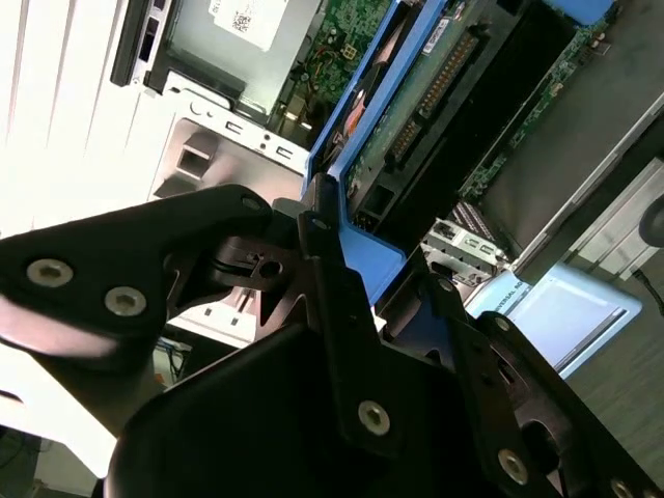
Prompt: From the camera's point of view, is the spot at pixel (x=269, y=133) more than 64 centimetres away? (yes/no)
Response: no

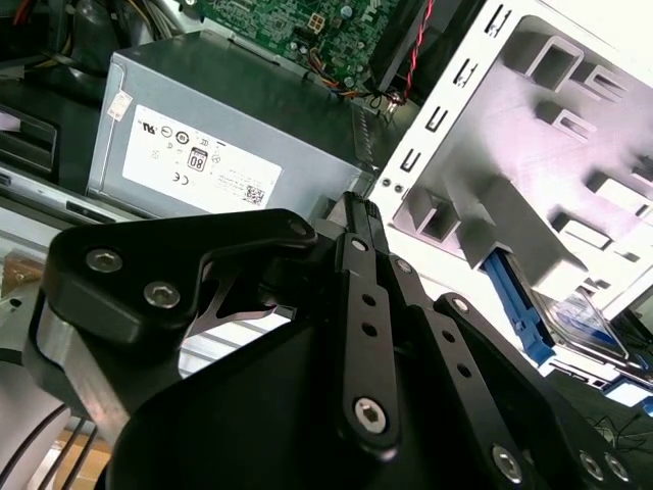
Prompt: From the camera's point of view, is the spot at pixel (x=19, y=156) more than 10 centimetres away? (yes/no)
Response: yes

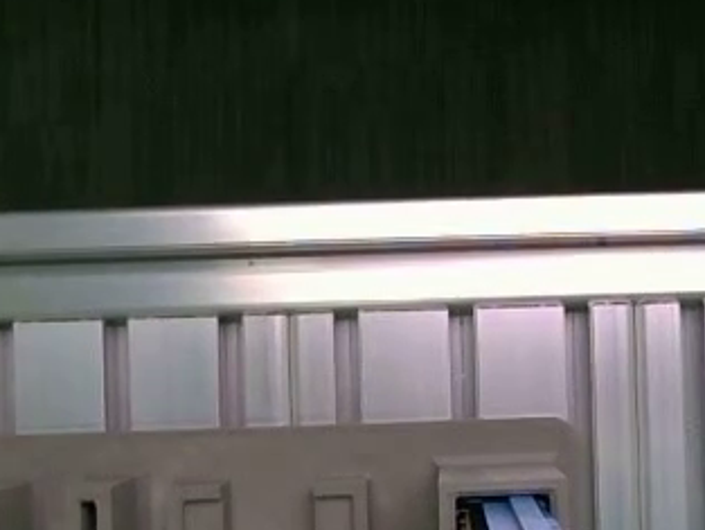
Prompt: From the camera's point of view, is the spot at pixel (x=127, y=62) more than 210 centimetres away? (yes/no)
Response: no

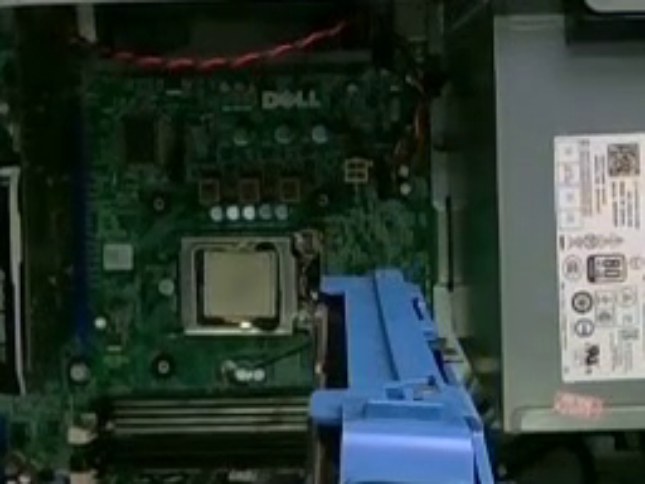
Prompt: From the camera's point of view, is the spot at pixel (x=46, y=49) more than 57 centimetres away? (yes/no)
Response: no

